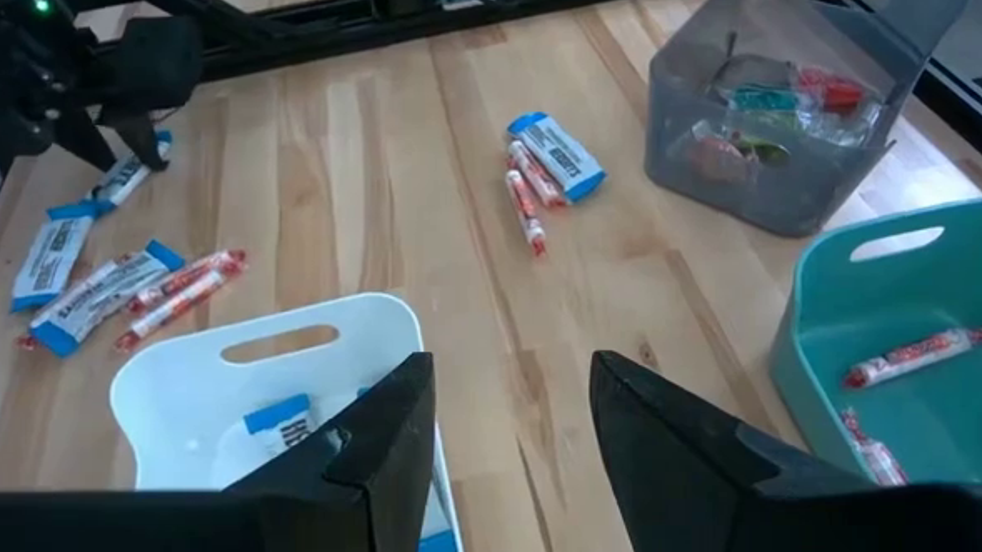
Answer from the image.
**How far forward until the jaws are level with the teal bin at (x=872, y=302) (cm)? Round it. Number only.**
17

**If the gripper were to line up with the teal bin, would it shift left or right?**
right

